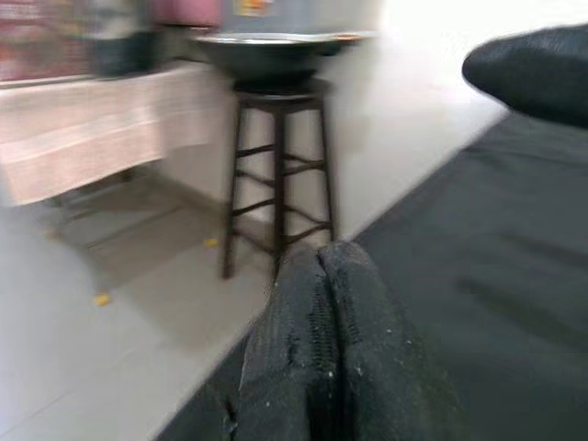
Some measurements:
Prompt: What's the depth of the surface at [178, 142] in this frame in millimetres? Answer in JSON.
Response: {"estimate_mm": 992}

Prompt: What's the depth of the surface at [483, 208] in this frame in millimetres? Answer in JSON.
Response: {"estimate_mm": 336}

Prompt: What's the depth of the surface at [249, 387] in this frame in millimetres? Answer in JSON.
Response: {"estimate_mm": 64}

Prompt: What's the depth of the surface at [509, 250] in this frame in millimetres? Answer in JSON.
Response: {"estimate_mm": 279}

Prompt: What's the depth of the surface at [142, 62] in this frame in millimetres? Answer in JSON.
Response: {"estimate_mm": 890}

